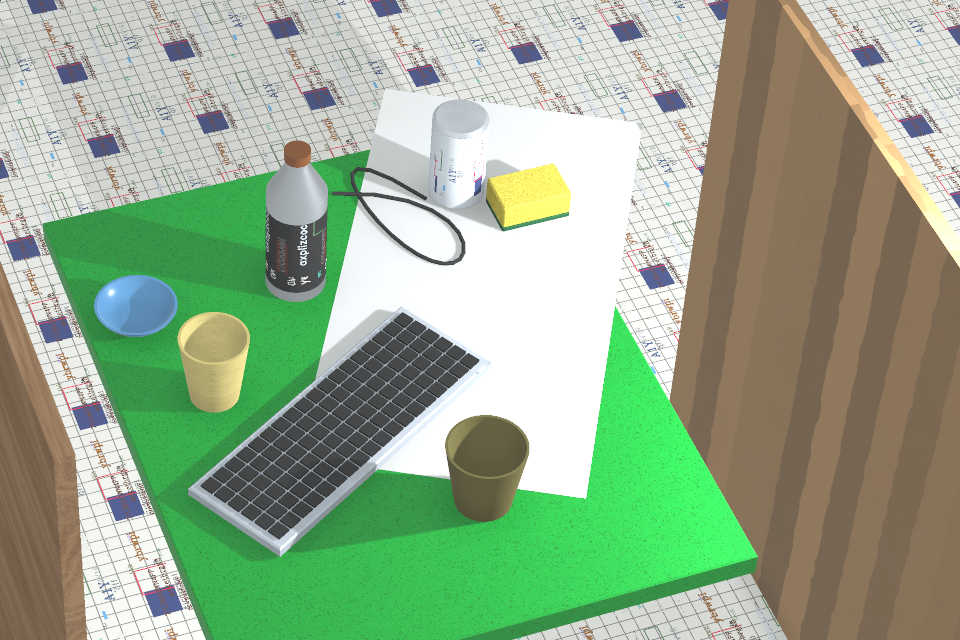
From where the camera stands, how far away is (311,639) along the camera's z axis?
10.293 feet

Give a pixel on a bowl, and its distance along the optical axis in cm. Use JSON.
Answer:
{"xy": [135, 305], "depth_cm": 344.3}

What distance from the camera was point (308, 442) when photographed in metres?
3.30

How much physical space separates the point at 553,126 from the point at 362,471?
61.1 cm

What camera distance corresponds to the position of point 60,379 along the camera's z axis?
14.012 ft

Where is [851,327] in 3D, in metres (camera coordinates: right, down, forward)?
(0.438, 0.009, 3.592)

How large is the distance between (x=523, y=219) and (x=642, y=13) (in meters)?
1.39

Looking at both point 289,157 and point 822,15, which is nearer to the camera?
point 289,157

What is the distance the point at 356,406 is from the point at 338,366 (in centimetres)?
6.5

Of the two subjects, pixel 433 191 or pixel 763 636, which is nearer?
pixel 433 191

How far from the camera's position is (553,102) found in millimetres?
4721

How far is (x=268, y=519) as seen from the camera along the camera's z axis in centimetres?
322.1

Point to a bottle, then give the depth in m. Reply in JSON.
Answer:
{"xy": [296, 227], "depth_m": 3.379}

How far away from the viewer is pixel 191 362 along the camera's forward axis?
10.759ft

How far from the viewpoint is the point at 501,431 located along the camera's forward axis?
325.3cm

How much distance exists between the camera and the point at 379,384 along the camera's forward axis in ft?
11.03

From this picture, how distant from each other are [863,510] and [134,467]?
1053 millimetres

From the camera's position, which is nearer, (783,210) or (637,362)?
(637,362)

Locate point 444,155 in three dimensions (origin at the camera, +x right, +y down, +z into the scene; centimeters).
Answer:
(-4.1, -19.0, 352.1)
